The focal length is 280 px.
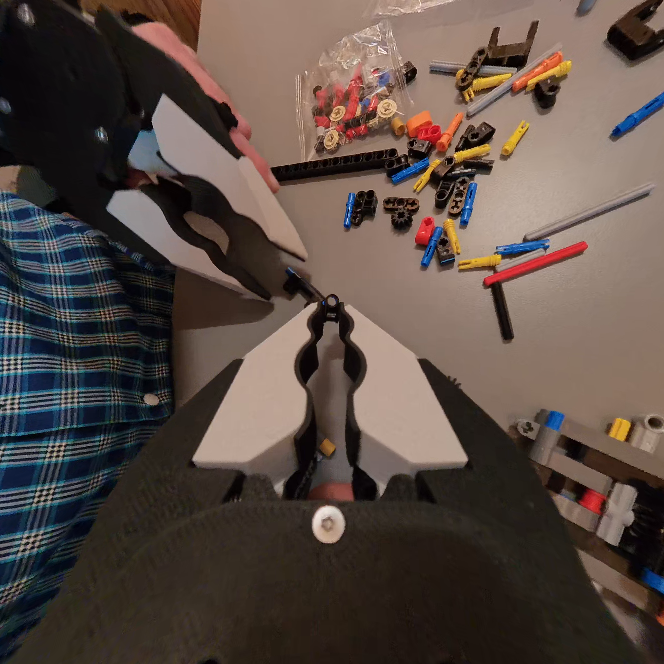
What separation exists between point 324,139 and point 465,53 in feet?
0.344

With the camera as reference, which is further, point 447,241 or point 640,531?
point 447,241

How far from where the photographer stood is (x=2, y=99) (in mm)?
129

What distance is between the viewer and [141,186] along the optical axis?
0.154 m

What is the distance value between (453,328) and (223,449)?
13.5cm

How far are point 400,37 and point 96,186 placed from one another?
9.08 inches

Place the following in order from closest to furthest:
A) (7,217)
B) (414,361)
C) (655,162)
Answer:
(414,361) → (655,162) → (7,217)

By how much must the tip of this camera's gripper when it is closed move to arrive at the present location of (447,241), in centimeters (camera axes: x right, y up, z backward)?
(6.6, 3.7, -0.8)

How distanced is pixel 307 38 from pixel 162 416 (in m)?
0.332

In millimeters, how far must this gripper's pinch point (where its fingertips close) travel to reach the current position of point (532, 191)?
127

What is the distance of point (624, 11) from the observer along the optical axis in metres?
0.153

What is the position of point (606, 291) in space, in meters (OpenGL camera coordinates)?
(0.133, 0.020, -0.135)

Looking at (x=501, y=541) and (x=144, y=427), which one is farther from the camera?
(x=144, y=427)

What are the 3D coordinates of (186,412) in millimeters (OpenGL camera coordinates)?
(-39, -22, -75)

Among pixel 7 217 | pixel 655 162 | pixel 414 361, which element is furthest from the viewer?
pixel 7 217

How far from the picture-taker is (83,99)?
0.129 m

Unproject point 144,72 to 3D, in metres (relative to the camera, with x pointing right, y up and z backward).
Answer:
(-0.085, 0.117, -0.126)

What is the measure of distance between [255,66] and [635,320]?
1.137 feet

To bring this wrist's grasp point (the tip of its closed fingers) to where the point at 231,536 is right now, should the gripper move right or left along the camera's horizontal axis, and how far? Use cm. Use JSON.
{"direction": "left", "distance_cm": 1.8}

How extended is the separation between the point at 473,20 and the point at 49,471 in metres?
0.370

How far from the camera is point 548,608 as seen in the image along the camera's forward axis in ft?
0.133

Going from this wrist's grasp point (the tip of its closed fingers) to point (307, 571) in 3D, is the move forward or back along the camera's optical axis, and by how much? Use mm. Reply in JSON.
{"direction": "back", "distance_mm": 109}

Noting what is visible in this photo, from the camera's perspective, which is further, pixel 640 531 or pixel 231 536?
pixel 640 531

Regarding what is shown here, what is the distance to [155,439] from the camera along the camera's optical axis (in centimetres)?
6.8

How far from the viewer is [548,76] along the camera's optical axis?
0.157 m

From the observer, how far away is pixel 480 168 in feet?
0.548

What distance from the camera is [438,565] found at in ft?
0.146
